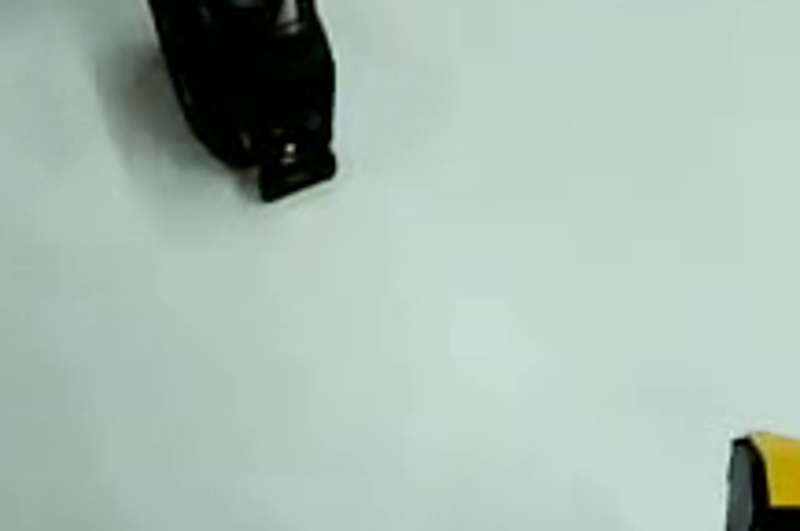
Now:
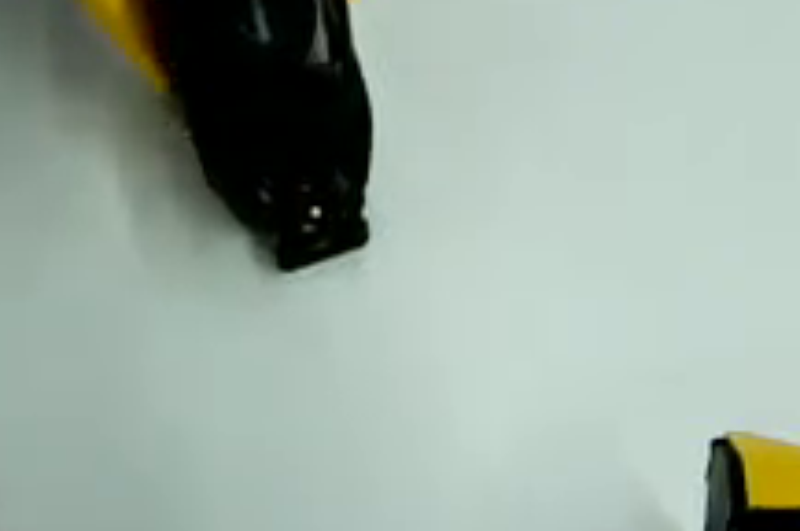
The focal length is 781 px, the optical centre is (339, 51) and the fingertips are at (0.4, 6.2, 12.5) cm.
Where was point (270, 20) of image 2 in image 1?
out of view
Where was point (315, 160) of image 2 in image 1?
[289, 106]
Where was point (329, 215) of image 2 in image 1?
[303, 151]
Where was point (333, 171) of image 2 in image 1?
[306, 112]
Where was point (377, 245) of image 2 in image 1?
[347, 178]
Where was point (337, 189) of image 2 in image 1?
[310, 127]
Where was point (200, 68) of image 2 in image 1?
[189, 28]
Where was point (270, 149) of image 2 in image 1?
[249, 98]
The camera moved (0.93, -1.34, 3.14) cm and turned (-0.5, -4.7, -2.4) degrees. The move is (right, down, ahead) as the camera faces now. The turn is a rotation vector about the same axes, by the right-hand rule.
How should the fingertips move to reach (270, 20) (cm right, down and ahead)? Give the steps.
In image 1: out of view, so can't triangulate
Estimated depth ≈ 18.5 cm
Right of the camera = (x − centre x) × depth / focal length = (270 − 339) × 18.5 / 781 = -1.6 cm
Down from the camera = (y − centre y) × depth / focal length = (20 − 51) × 18.5 / 781 = -0.7 cm
Offset = (right, down, depth) − fingertips = (-1.6, -0.7, 18.5) − (0.4, 6.2, 12.5) = (-2.0, -6.9, 6.0) cm
Between the fingers? no
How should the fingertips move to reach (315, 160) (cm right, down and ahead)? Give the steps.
In image 1: (289, 106)
Lens distortion: small
With the camera's turn undone = (289, 106) rotated by (0.5, 4.7, 2.4) degrees = (351, 98)
Shift in y = 98 − 160 = -62 px
Pixels from centre = 98 − 51 = 47 px
Depth = (focal length × move down − pixels from centre × move ahead) / shift = (781 × (-1.34) − 47 × 3.14) / (-62) = (-1046.54 − 147.58) / (-62) = -1194.12 / (-62) = 19.3 cm
Right of the camera = (x − centre x) × depth / focal length = (315 − 339) × 19.3 / 781 = -0.6 cm
Down from the camera = (y − centre y) × depth / focal length = (160 − 51) × 19.3 / 781 = 2.7 cm
Offset = (right, down, depth) − fingertips = (-0.6, 2.7, 19.3) − (0.4, 6.2, 12.5) = (-1.0, -3.5, 6.8) cm
Between the fingers? no
